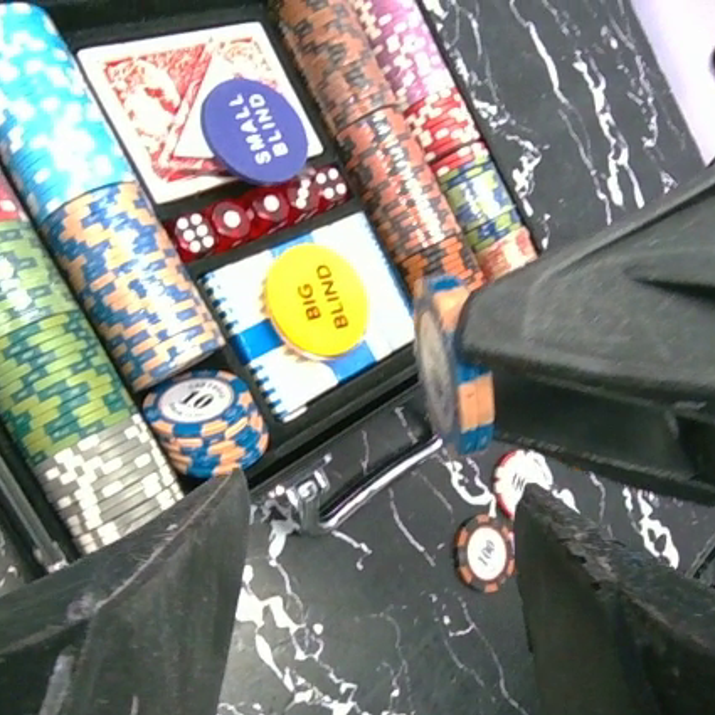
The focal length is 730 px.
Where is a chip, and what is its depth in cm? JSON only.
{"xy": [487, 537], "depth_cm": 38.3}
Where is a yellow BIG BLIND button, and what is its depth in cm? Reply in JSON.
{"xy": [313, 293], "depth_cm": 30.5}
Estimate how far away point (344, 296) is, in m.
0.314
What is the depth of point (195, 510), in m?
0.125
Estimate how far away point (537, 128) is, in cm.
48.0
